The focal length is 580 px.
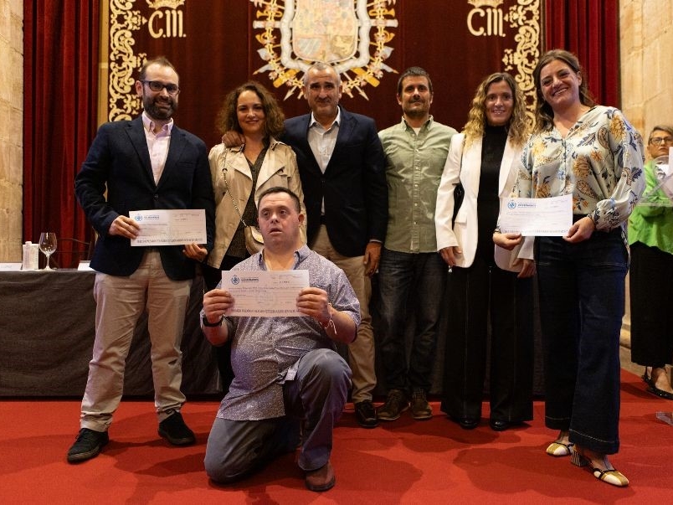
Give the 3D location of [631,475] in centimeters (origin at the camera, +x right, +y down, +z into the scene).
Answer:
(117, 88, 230)

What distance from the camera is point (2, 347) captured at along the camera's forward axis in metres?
3.59

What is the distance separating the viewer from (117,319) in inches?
104

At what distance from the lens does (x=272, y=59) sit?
232 inches

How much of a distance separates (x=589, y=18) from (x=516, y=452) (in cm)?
475

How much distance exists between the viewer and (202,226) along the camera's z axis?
8.67ft

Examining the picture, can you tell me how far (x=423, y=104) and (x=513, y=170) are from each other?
0.66 meters

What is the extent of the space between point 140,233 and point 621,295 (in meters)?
2.03

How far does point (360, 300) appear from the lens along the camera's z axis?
310cm

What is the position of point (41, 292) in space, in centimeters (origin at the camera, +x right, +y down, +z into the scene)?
(-182, 25, 357)

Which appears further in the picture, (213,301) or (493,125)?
(493,125)

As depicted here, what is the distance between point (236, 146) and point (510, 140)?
4.65 ft

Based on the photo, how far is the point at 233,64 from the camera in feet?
19.4

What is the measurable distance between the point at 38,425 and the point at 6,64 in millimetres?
4034

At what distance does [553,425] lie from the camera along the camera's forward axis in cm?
253

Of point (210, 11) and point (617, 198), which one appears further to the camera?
point (210, 11)

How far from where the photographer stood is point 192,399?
363cm

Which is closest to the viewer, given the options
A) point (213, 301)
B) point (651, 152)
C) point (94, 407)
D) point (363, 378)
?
point (213, 301)

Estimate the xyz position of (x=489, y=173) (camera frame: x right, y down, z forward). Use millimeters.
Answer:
(786, -405, 2979)

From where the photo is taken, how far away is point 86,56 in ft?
19.1

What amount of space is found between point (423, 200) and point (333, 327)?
4.11 feet

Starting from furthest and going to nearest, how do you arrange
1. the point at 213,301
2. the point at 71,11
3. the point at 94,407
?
the point at 71,11, the point at 94,407, the point at 213,301

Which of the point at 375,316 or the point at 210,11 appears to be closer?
the point at 375,316
